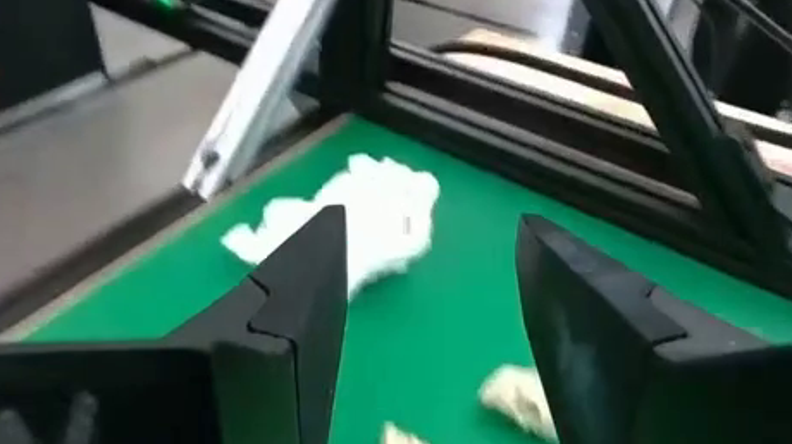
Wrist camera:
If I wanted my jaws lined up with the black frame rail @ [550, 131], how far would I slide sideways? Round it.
0.09 m right
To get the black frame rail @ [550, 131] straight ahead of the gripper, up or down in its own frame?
down
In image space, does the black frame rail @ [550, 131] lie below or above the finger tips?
above
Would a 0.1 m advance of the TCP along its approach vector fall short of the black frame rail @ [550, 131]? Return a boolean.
true
